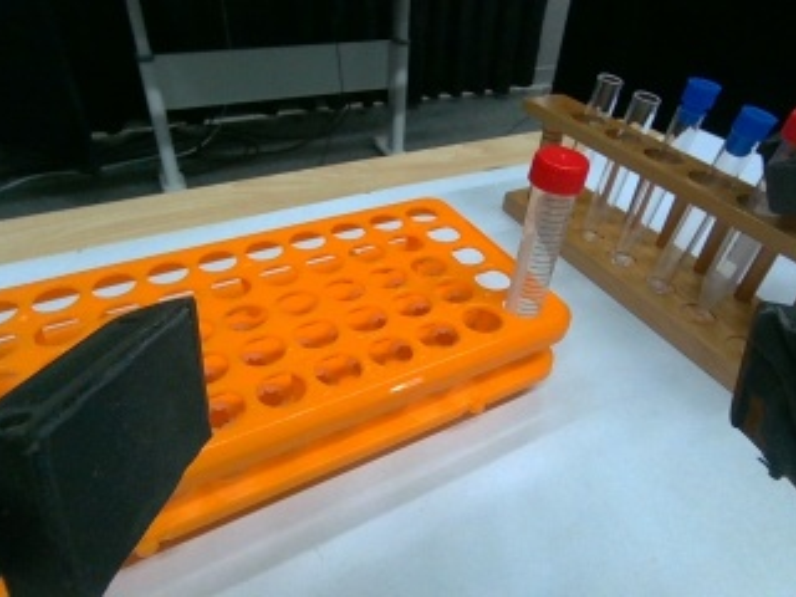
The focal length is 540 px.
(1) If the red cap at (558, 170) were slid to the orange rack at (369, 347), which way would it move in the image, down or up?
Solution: down
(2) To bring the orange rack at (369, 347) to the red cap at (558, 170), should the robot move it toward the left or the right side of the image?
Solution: right
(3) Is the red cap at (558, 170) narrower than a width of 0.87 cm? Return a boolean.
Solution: false
